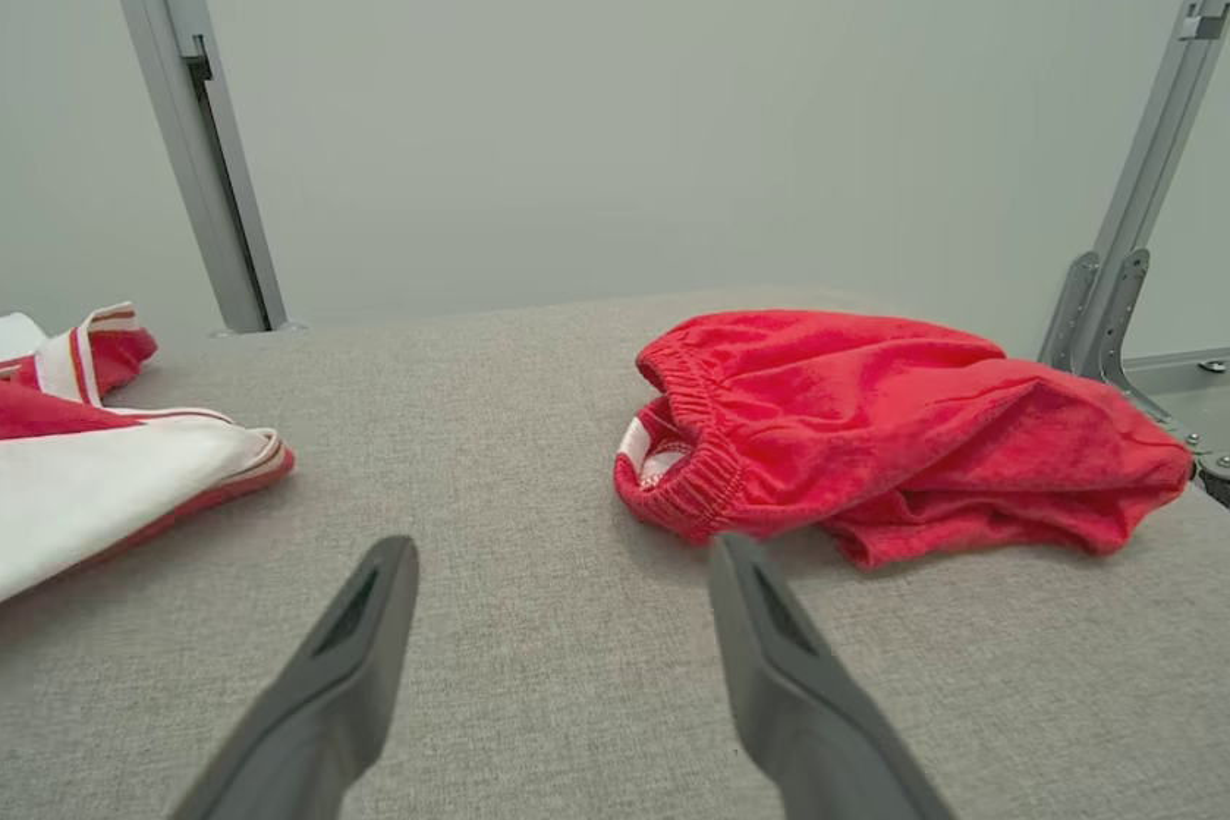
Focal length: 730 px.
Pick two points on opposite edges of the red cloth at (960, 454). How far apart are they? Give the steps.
Real size ~ 18.2 cm
Endpoints: (643, 407), (1182, 487)
Size in pixels = sqrt((1182 - 643)**2 + (487 - 407)**2) = 545 px
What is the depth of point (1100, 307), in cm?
90.7
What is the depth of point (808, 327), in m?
0.295
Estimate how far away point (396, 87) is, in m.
0.656
